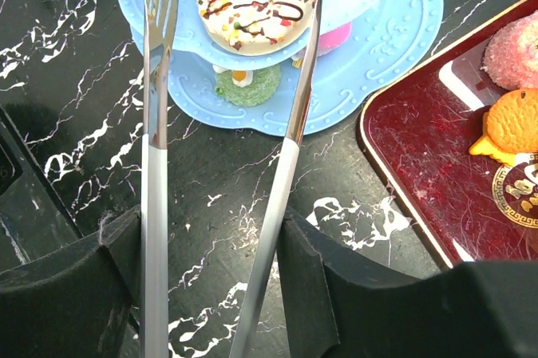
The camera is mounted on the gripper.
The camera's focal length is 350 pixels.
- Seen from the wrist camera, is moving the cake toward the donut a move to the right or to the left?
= left
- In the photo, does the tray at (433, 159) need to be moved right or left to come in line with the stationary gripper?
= left
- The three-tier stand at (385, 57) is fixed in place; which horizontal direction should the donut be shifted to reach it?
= right
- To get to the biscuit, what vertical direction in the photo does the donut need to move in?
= down
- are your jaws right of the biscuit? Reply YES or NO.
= NO
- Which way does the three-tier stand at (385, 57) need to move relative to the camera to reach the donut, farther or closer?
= closer
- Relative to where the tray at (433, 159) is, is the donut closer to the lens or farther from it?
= closer
